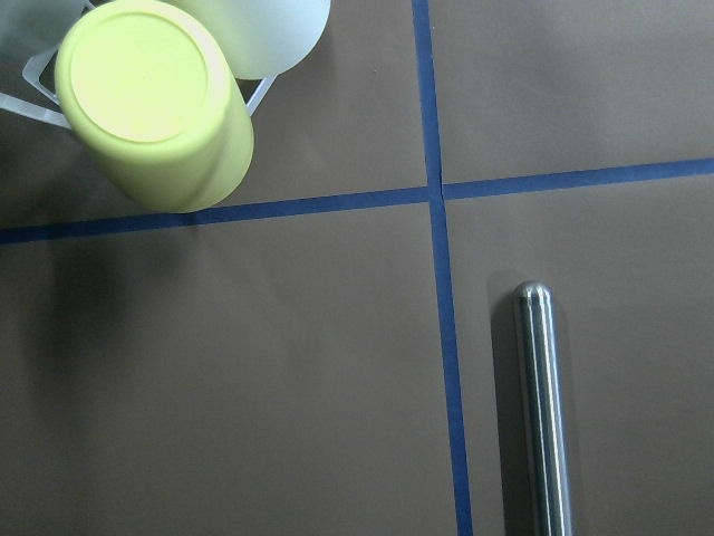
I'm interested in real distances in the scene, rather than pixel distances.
Determine the distance from pixel <61, 194> to pixel <309, 357>. 7.6 in
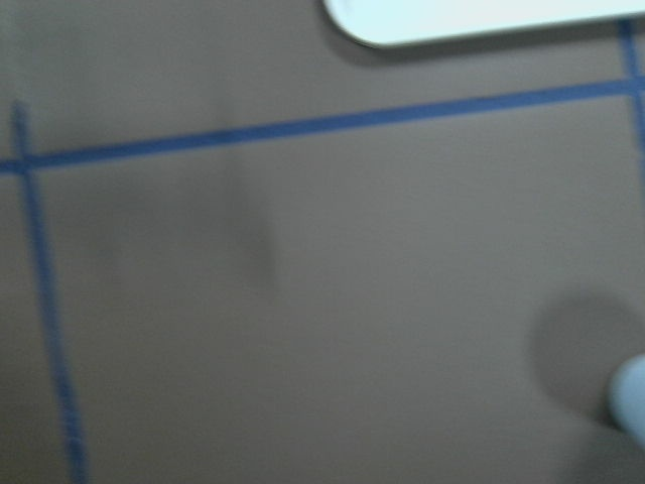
Determine the distance from pixel <197, 452> to pixel <373, 249>. 6.8 in
